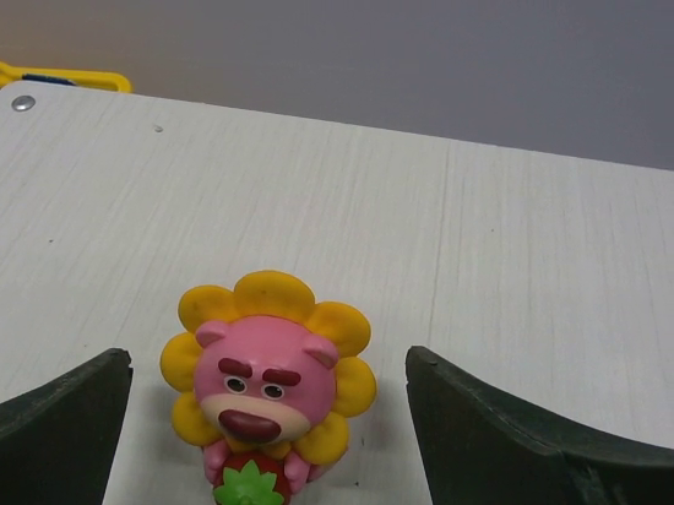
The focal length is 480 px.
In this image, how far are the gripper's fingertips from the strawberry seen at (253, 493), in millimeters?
41 mm
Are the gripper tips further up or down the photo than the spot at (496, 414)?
up
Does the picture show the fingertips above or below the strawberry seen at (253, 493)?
above
